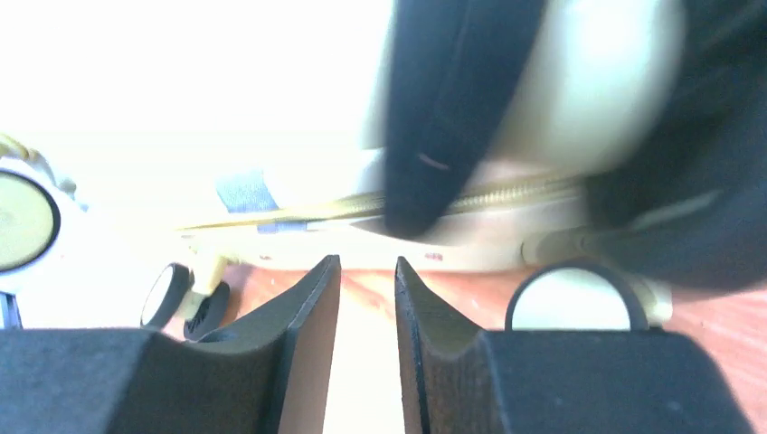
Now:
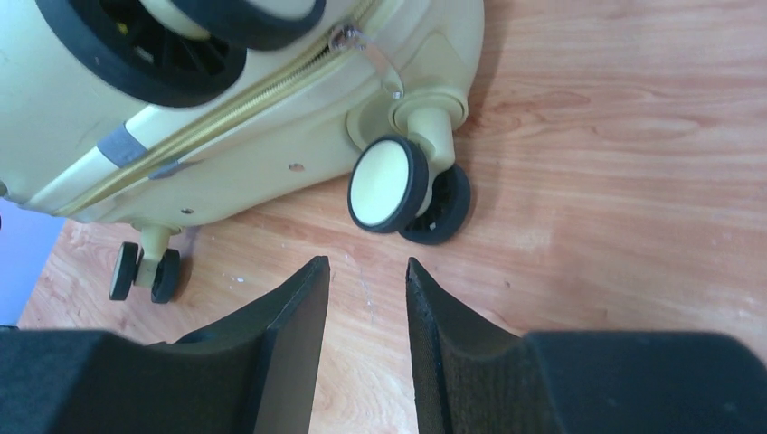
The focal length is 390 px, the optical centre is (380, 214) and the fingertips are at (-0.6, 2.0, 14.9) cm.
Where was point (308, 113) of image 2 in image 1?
[502, 225]
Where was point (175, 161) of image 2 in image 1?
[304, 224]
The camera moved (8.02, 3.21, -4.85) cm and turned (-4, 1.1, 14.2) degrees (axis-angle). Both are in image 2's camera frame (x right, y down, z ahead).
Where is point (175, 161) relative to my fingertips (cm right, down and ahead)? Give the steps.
In image 1: (304, 224)
Lens distortion: small
Corrected for the turn = (304, 224) rotated by (4, -1.1, -14.2) degrees = (298, 216)
Shift in x = 298 - 175 = 123 px
Pixels from centre = 298 - 380 = -82 px
Depth = (focal length * move right - pixels from centre * move ahead) / shift = (390 * 8.02 - (-82) * (-4.85)) / 123 = (3127.8 - 397.7) / 123 = 2730.1 / 123 = 22.2 cm
Right of the camera = (x - centre x) * depth / focal length = (175 - 380) * 22.2 / 390 = -11.7 cm
Down from the camera = (y - centre y) * depth / focal length = (161 - 214) * 22.2 / 390 = -3.0 cm
From the fingertips = (right, down, depth) - fingertips = (-11.7, -3.0, 22.2) - (-0.6, 2.0, 14.9) = (-11.1, -5.0, 7.3) cm
Between the fingers? no
